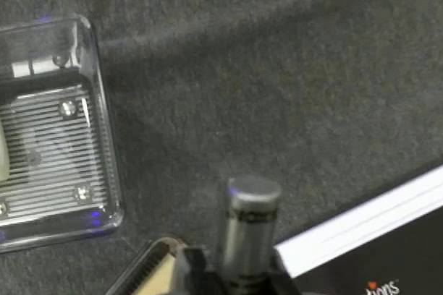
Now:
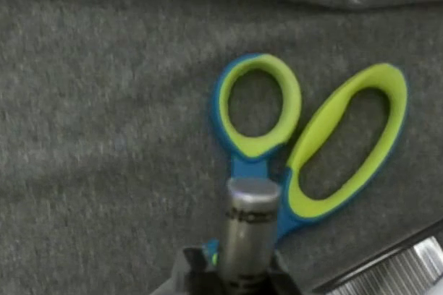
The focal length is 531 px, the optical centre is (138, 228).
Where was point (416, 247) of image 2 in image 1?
out of view
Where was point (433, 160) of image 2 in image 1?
out of view
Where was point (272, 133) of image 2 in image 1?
out of view
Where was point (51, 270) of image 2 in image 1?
out of view
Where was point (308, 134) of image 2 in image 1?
out of view
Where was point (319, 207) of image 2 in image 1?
out of view
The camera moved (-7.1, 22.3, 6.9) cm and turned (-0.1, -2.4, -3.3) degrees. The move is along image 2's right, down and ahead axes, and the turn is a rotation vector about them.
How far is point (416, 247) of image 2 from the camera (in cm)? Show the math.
In image 1: out of view, so can't triangulate
Depth ≈ 24.4 cm
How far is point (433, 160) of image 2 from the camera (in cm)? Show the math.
In image 1: out of view, so can't triangulate
Depth ≈ 24.4 cm
